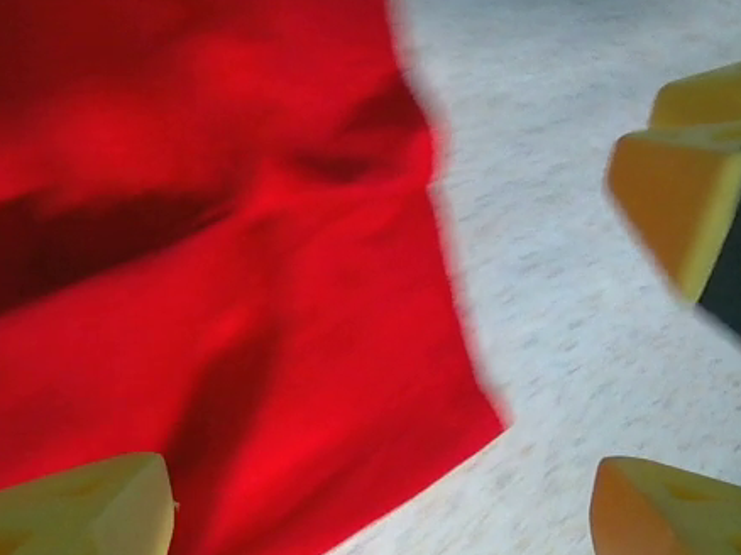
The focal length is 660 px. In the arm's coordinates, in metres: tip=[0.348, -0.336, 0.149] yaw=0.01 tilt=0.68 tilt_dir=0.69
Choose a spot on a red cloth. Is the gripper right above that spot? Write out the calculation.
Red cloth: at (131, 215)
Where the gripper would land: (168, 341)
Gap right in the image ~ -0.009 m
Gap up in the image ~ 0.037 m
Image right, in the arm's axes = (cos(yaw), sin(yaw)) = (cos(0.01), sin(0.01)) = (1.000, 0.010)
Image up, in the arm's axes = (-sin(yaw), cos(yaw)) = (-0.010, 1.000)
Move = gap right * image right + gap up * image up = -0.009 * (1.000, 0.010) + 0.037 * (-0.010, 1.000) = (-0.009, 0.037) m
Target = tip + move = (0.348, -0.336) + (-0.009, 0.037) = (0.339, -0.299) m
Length of the move = sqrt((-0.009)**2 + 0.037**2) = 0.038 m
Lined up (within 0.02 m)? 0.038 >= 0.02, so no
